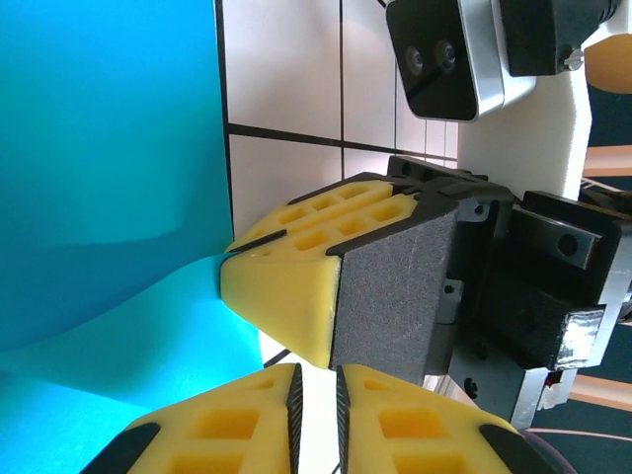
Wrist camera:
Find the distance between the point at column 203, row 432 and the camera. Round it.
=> ~3 in
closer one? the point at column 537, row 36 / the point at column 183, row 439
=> the point at column 183, row 439
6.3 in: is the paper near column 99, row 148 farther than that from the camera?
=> nope
